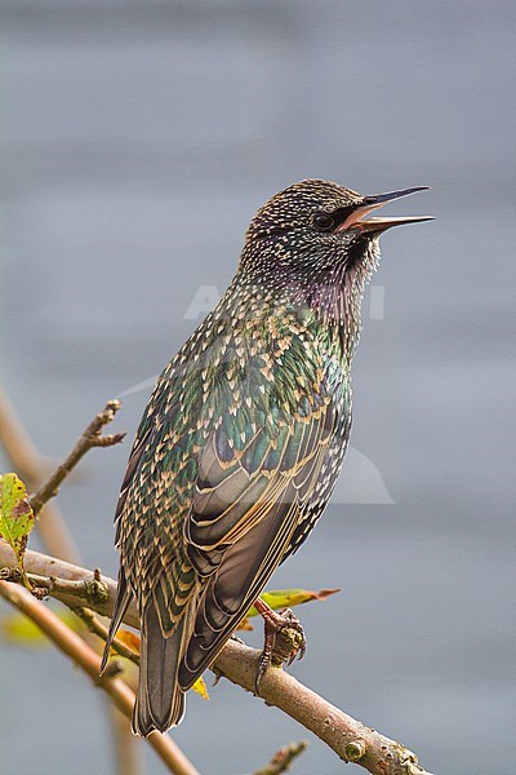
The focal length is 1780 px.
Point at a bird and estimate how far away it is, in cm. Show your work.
Position in the image: (245, 439)
Opposite edges: (133, 730), (338, 187)
Size in the image = sqrt((338 - 133)^2 + (730 - 187)^2) = 580 px
True size ≈ 18.5 cm
Depth = focal length * true size / size in the image = 1780 * 18.5 / 580 = 56.8 cm
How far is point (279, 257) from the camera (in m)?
0.581
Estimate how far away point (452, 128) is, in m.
0.773
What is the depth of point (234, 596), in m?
0.555
